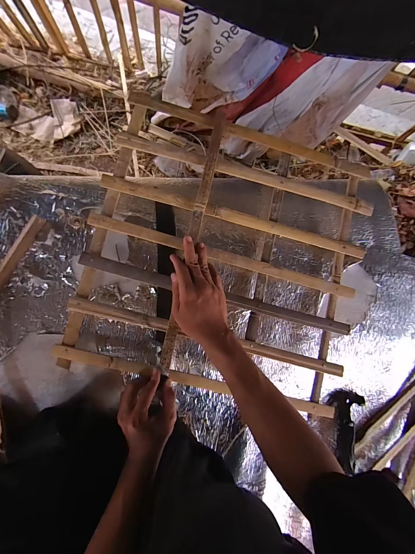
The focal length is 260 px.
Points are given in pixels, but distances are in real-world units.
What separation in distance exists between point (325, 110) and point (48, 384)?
3.531 feet

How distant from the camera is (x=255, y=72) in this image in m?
0.715

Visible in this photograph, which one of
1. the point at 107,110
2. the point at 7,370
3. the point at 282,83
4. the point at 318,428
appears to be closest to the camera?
the point at 7,370

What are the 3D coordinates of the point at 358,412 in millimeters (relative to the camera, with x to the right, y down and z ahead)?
(334, 299, 566)

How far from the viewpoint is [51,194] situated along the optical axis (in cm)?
47.8

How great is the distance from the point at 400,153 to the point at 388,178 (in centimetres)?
11.9

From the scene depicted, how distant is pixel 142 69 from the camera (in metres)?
1.137

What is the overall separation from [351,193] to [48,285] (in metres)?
0.628

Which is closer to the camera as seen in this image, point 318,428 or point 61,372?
point 61,372

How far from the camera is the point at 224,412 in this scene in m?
0.525

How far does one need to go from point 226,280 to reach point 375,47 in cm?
65.6

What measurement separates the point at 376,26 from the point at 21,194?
0.815m

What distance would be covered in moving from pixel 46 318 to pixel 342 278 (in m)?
0.586

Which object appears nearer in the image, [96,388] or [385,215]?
[96,388]

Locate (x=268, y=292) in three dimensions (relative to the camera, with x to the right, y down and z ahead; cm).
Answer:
(12.4, 3.3, 52.3)

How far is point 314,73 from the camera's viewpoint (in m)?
0.680

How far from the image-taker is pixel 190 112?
1.605 feet

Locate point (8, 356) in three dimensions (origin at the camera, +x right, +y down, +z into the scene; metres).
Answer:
(-0.347, 0.139, 0.447)

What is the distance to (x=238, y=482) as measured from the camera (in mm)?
521

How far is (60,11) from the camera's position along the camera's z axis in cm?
116.4

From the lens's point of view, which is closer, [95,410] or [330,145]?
[95,410]

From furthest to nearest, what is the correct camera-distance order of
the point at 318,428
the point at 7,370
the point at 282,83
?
the point at 282,83 > the point at 318,428 > the point at 7,370

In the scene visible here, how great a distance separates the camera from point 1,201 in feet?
1.534
